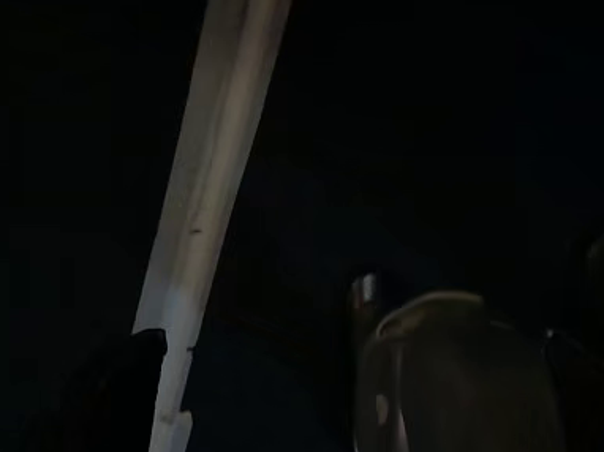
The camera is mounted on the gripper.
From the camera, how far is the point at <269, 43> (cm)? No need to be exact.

57

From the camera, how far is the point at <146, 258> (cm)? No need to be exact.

58

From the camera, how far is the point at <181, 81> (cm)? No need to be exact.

56

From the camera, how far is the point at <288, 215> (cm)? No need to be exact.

59

